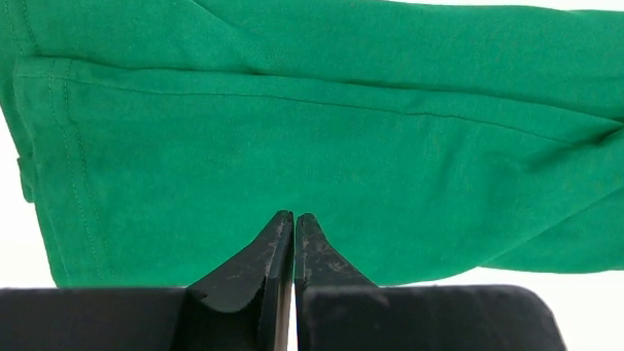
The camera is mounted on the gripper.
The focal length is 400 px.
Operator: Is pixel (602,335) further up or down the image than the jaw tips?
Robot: Down.
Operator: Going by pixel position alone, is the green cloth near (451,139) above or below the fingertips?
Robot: Above.
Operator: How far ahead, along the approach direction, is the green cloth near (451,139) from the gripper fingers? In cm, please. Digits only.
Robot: 6.6
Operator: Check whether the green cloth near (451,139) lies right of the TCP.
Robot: Yes.
